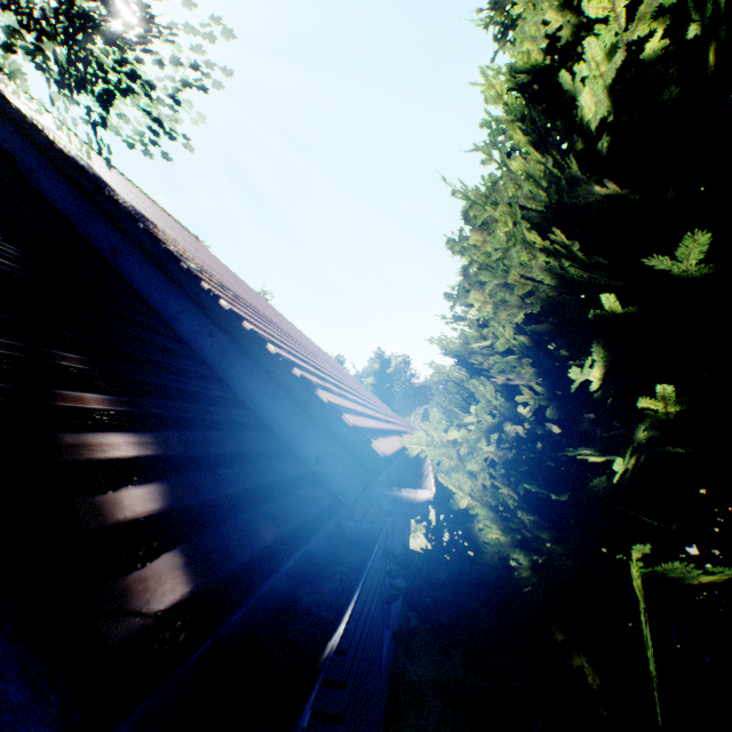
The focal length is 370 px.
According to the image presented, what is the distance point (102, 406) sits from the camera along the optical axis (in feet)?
3.28

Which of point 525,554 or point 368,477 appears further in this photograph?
point 525,554

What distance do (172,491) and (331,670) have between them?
6.07ft

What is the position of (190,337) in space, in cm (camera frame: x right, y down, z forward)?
(-103, -16, 214)

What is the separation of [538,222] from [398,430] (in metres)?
2.62

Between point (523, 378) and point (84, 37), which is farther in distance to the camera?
point (523, 378)

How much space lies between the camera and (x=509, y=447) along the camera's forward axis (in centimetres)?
300

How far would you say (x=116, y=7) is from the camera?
290 cm

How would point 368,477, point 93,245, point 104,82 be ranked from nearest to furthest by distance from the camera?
point 368,477 < point 93,245 < point 104,82

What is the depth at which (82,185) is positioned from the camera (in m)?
2.36

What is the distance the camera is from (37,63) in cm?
319

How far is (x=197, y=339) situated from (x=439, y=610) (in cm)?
288

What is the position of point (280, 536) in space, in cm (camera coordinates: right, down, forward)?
(-26, 53, 113)

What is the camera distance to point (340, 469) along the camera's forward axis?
1.87 m

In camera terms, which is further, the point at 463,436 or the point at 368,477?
the point at 463,436

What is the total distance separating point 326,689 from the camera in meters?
2.07

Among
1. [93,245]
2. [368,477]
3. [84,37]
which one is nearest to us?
[368,477]

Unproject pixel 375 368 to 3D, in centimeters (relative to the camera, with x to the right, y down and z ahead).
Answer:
(147, 43, 5544)

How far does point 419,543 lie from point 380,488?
38.5ft

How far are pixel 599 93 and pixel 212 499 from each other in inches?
159

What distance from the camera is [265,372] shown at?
194 centimetres

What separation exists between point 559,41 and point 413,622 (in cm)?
895

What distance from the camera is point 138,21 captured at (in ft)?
10.5
